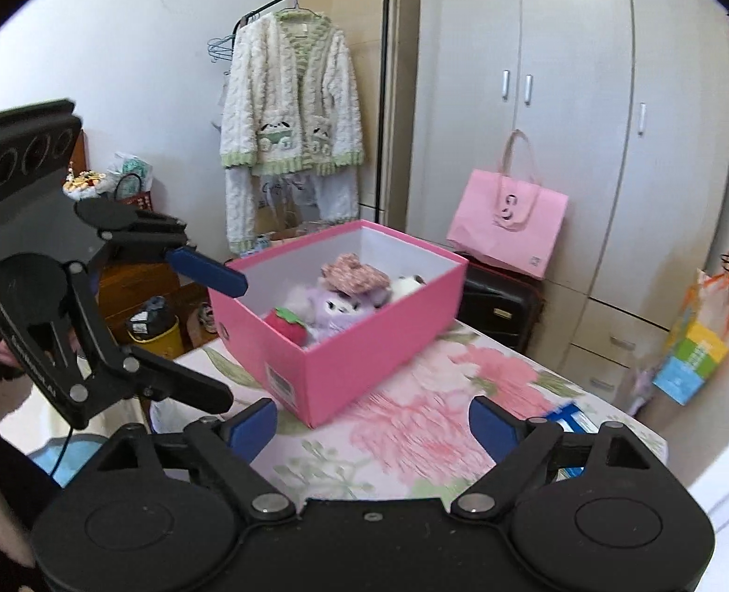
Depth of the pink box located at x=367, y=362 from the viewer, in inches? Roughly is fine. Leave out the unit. 14
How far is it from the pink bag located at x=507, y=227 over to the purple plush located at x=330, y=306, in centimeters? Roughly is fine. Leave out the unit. 69
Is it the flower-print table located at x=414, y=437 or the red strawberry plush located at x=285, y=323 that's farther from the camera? red strawberry plush
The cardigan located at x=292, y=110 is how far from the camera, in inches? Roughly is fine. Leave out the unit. 43
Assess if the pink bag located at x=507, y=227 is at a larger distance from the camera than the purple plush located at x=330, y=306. yep
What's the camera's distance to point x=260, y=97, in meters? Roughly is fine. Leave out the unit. 1.01
